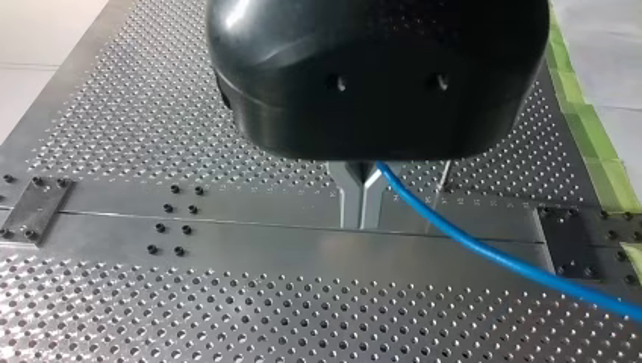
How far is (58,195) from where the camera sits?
56.3cm

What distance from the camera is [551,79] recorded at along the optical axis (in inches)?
29.22

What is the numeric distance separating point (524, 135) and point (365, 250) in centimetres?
30.7

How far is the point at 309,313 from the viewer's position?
0.47 m

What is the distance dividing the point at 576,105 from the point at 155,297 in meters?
0.65

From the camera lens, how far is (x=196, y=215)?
553mm

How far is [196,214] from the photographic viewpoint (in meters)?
0.55

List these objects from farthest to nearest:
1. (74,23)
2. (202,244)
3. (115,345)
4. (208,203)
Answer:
(74,23), (208,203), (202,244), (115,345)

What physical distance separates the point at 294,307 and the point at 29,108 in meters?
0.51

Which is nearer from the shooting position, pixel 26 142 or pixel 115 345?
pixel 115 345

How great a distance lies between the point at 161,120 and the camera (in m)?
0.66

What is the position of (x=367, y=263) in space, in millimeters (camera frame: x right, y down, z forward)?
(46, 76, 513)

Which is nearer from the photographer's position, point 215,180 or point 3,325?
point 3,325

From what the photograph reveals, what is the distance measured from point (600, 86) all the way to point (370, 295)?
540 mm

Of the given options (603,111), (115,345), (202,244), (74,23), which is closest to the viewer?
(115,345)

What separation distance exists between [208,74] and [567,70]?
58.4cm

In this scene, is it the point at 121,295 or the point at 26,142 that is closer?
the point at 121,295

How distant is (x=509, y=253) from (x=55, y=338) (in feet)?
1.58

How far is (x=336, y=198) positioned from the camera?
0.57m

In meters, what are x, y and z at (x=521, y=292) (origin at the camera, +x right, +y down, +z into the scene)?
(0.208, 0.103, 0.492)

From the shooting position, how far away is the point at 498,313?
0.48m

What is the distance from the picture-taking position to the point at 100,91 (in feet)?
2.30

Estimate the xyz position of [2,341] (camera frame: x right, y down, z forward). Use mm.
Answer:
(-317, 142, 448)
